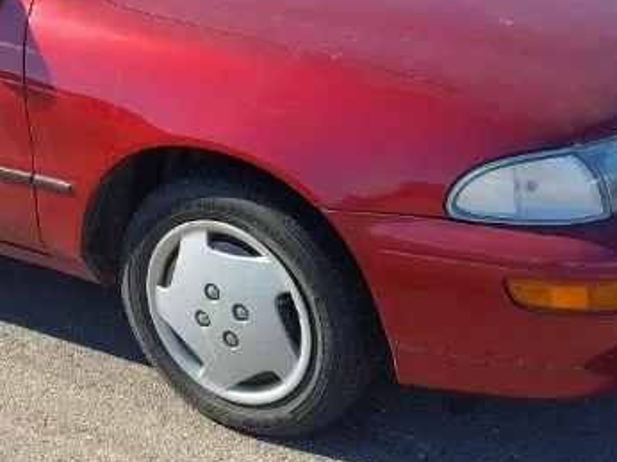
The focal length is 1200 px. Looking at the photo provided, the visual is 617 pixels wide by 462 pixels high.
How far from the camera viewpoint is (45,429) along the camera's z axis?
3.12 metres

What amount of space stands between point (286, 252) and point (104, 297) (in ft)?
3.89

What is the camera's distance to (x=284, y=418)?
2970mm

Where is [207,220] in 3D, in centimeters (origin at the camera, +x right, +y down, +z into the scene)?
(-24, -3, 283)

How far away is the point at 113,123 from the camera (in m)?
2.85

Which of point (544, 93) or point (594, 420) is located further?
point (594, 420)

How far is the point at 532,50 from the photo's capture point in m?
2.74

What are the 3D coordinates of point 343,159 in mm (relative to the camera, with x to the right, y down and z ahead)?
(73, -154, 2589)

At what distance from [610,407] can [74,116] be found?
4.99 feet

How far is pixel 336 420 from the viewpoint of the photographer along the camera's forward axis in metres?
2.99

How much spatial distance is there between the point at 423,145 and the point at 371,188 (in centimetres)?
14

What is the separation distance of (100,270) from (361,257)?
2.85 ft

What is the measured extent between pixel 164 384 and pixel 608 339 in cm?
125

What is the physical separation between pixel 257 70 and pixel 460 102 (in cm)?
46

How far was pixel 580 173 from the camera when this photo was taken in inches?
99.9

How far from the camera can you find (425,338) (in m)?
2.69

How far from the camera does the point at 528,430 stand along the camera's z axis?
10.1ft

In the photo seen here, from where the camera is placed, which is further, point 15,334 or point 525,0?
point 15,334

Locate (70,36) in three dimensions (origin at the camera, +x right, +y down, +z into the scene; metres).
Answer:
(-0.59, -0.48, 2.89)

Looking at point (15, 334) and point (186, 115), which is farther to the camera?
point (15, 334)

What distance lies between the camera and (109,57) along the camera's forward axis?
2836mm
